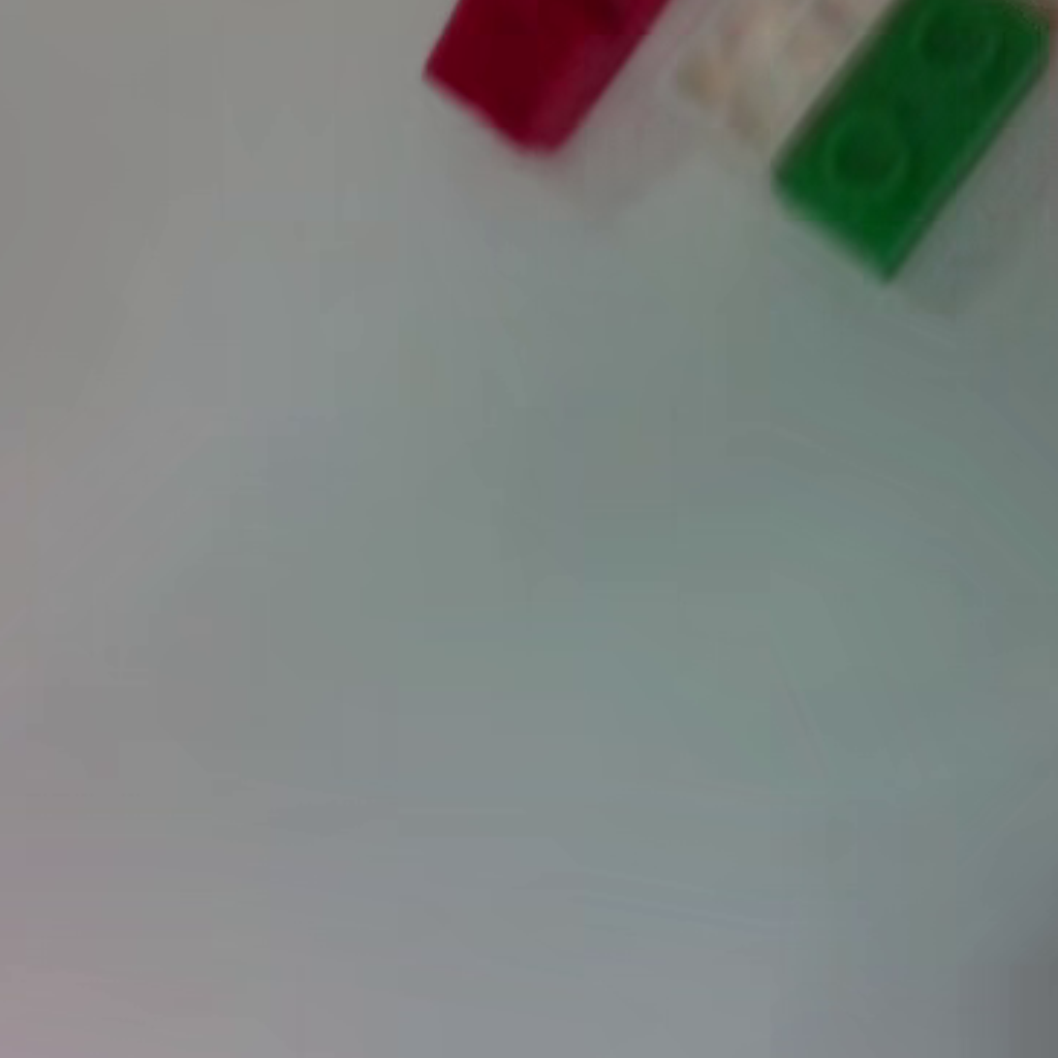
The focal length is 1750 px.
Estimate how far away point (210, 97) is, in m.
0.217
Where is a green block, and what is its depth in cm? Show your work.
Location: (954, 59)
Edges: (854, 65), (977, 157)
Size in pixels = √((977 - 854)² + (157 - 65)²) = 154 px
Actual size ≈ 1.8 cm
Distance from the camera = focal length × actual size / size in pixels = 1750 × 1.8 / 154 = 20.5 cm
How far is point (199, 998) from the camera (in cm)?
20.7
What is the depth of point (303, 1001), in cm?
20.6
